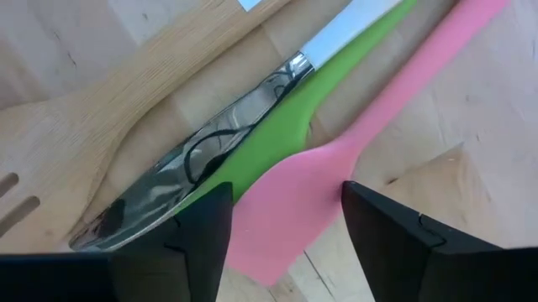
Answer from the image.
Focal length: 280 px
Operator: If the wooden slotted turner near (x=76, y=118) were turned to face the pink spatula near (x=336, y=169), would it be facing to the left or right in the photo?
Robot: right
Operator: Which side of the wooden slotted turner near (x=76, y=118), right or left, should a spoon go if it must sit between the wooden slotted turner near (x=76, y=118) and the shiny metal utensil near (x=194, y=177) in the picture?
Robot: right
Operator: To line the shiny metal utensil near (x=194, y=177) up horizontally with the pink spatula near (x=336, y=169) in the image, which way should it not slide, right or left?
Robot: left
